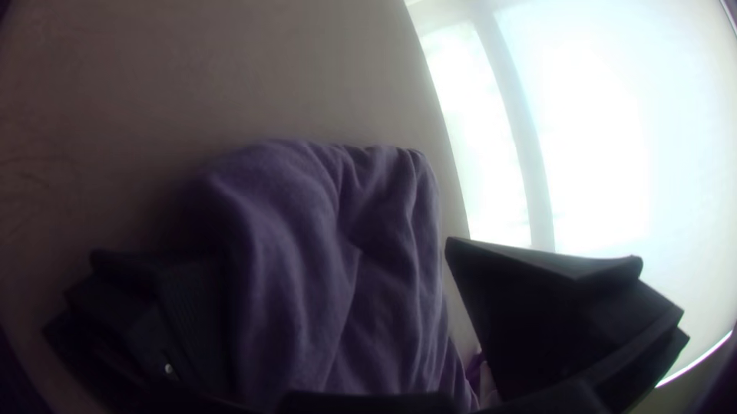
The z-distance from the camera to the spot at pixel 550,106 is 445 mm.
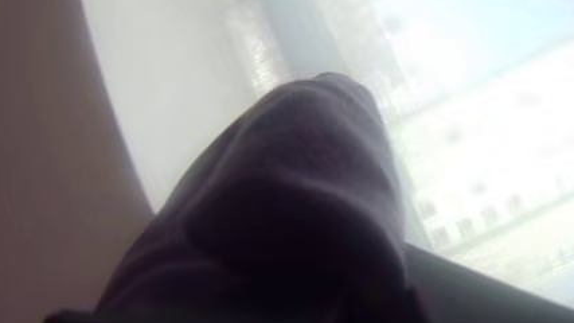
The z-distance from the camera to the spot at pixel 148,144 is 463 mm.
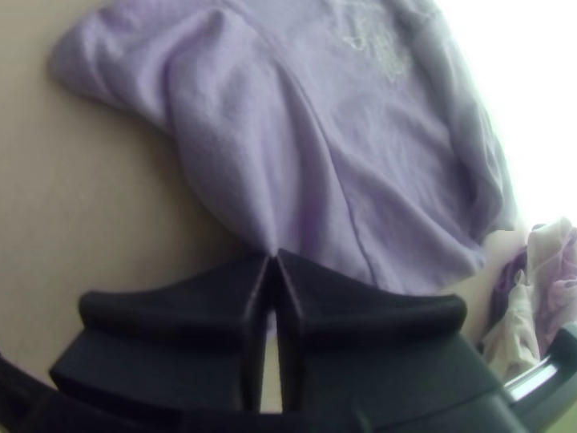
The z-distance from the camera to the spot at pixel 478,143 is 176 mm.
